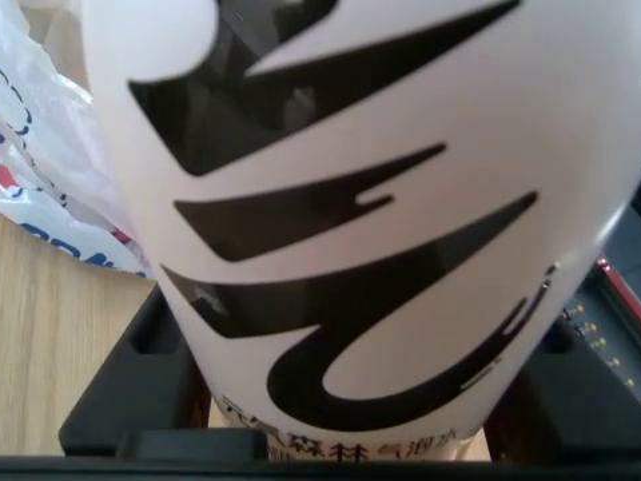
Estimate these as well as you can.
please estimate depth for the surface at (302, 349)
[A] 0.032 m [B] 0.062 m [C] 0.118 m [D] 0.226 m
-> [B] 0.062 m
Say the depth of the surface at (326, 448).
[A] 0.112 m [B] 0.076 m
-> [B] 0.076 m
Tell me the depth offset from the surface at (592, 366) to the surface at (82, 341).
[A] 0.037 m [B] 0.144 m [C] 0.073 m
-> [B] 0.144 m
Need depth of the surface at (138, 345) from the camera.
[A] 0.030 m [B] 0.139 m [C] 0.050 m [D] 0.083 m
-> [D] 0.083 m
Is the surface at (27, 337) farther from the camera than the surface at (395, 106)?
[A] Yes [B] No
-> [A] Yes
